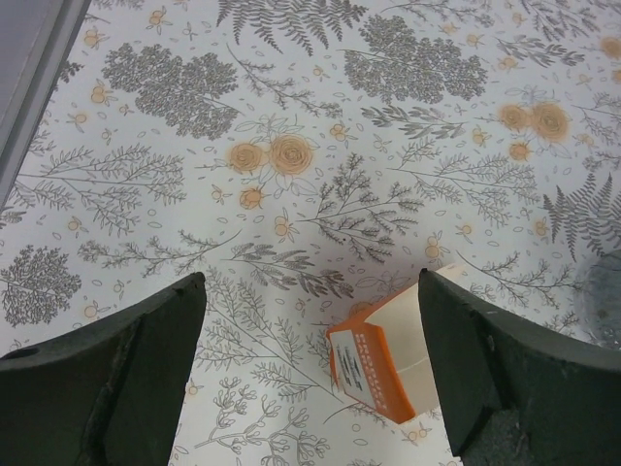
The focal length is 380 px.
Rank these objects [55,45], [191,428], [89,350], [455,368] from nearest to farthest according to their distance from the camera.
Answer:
[89,350] < [455,368] < [191,428] < [55,45]

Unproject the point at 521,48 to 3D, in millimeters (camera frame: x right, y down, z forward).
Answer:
(228, -207, 419)

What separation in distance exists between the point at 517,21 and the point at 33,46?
0.50 m

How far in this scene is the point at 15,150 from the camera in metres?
0.32

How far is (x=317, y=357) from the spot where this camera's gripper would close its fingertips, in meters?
0.18

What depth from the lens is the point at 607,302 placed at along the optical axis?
0.36 meters

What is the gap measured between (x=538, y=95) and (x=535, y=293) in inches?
8.47

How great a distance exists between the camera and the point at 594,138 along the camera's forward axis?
0.40 metres

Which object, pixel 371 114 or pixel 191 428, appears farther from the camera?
pixel 371 114

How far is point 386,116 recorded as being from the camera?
1.228 feet

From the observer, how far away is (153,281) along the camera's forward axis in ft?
1.01

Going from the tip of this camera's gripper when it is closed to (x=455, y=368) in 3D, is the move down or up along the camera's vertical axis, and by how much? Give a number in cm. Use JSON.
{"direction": "down", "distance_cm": 2.0}

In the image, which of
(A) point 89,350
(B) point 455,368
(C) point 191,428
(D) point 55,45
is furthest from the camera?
(D) point 55,45

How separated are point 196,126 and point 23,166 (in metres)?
0.14

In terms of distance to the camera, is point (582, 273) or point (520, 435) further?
point (582, 273)

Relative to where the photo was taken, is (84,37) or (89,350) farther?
(84,37)

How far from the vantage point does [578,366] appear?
2.45 inches

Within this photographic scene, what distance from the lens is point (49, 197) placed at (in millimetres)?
311

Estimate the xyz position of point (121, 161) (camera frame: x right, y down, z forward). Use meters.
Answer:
(-0.168, -0.063, 0.327)

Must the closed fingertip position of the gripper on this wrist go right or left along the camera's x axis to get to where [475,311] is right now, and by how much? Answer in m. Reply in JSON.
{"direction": "right", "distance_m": 0.046}

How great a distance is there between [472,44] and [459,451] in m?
0.42

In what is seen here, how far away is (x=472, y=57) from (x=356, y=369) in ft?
1.16

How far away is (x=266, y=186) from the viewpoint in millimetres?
340

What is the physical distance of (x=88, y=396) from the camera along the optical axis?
7.3 centimetres

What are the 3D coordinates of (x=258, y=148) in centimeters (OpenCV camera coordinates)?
(-5.3, -7.9, 34.8)

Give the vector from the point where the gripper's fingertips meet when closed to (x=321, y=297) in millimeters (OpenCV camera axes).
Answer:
(7, 34, 175)

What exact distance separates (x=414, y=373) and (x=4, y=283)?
335mm
